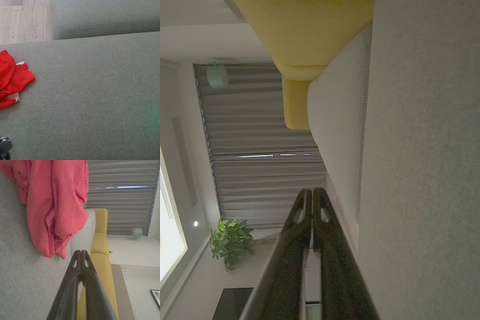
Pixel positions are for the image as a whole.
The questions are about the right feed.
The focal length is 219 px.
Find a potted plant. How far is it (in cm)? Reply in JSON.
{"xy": [230, 241], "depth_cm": 331.2}
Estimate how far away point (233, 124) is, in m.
3.600
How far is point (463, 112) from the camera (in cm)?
15.0
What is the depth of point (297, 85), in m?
2.589
